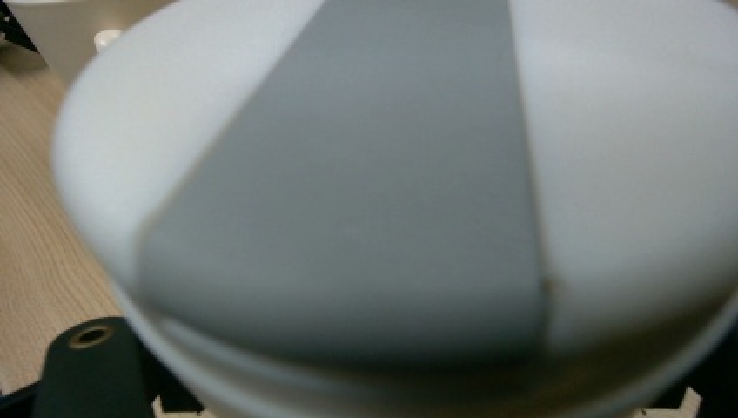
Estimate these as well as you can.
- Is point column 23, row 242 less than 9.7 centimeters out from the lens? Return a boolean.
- False
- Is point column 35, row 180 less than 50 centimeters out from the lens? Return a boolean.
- True
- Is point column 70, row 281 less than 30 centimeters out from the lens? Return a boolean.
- True
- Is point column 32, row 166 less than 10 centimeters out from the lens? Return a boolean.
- False
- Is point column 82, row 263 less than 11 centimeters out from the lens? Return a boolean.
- False
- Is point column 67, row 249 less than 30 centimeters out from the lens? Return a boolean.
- True
